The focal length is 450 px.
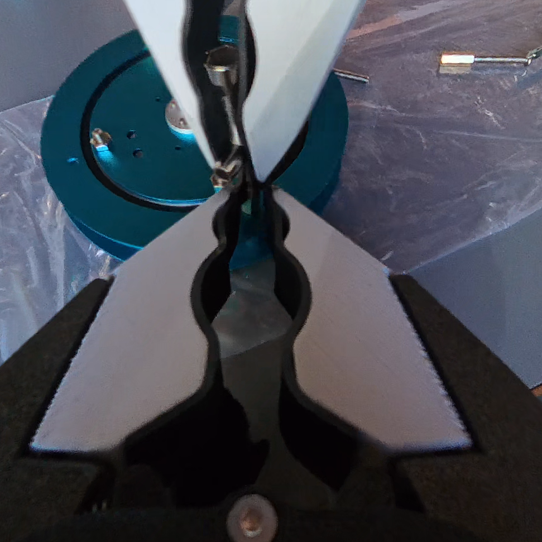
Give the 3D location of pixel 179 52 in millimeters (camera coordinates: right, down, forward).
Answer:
(-22, -53, 104)

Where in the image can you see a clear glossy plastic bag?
(478,131)

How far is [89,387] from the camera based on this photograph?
73mm

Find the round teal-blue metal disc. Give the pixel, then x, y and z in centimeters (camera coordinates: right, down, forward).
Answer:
(129,160), at (-5.3, -4.2, 16.3)

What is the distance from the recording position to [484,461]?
0.214ft

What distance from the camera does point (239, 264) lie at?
6.26 inches

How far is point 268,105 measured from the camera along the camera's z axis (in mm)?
105

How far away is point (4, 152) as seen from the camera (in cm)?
21.1

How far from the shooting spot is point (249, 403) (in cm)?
14.2

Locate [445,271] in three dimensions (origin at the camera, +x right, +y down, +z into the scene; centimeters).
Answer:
(6.1, -0.1, 16.0)

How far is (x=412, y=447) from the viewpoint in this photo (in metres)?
0.066

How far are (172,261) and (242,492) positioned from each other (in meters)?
0.071

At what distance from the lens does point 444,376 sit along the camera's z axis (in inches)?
3.01

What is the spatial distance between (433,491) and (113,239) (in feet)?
0.394
